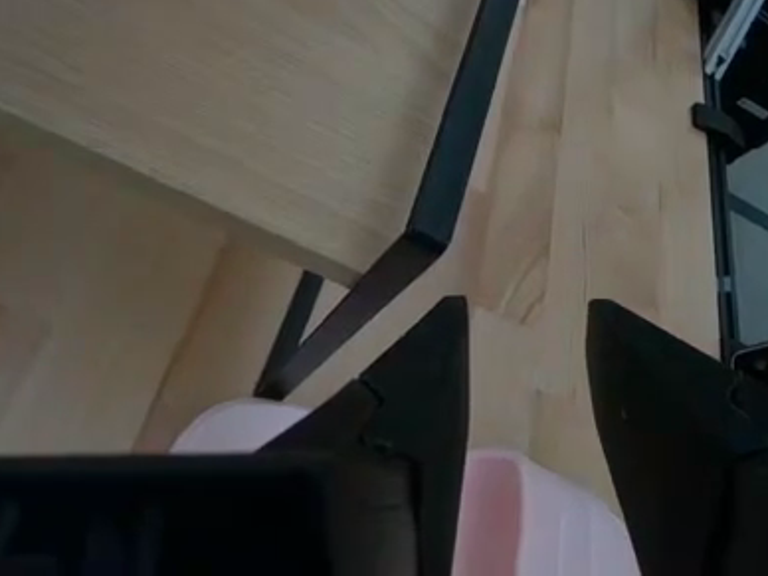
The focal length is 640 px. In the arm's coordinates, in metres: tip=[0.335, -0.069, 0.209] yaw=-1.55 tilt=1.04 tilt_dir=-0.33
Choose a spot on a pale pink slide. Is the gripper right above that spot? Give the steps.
Pale pink slide: pixel (537, 529)
Where the gripper would land: (236, 524)
Gap right in the image ≈ 0.106 m
Gap up in the image ≈ -0.002 m
Image right, in the arm's axes = (cos(yaw), sin(yaw)) = (cos(-1.55), sin(-1.55)) = (0.021, -1.000)
Image up, in the arm's axes = (-sin(yaw), cos(yaw)) = (1.000, 0.021)
Move = gap right × image right + gap up × image up = 0.106 × (0.021, -1.000) + (-0.002) × (1.000, 0.021) = (0.000, -0.106) m
New position = tip + move = (0.335, -0.069) + (0.000, -0.106) = (0.335, -0.175) m
Distance to move = √(0.000² + (-0.106)²) = 0.106 m
Lined up (within 0.02 m)? 0.106 ≥ 0.02, so no
